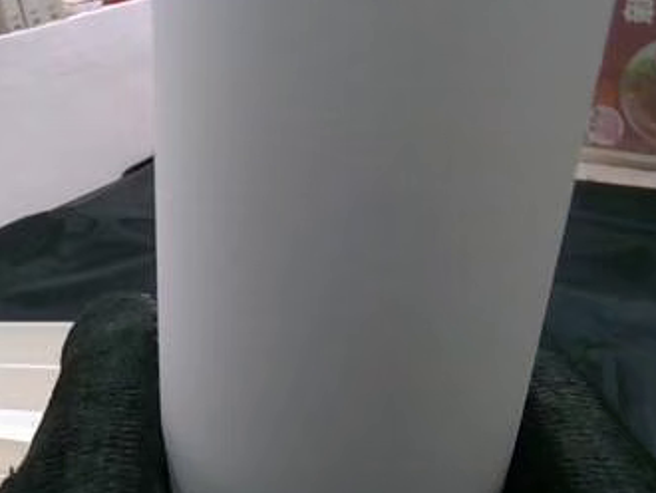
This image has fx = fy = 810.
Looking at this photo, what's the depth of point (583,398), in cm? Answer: ~7.3cm
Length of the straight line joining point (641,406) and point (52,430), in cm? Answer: ~42.1cm
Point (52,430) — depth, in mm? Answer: ~65mm
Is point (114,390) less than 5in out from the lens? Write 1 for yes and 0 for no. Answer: 1
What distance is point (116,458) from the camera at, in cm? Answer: ~6.1cm
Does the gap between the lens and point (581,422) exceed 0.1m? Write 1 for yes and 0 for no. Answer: 0
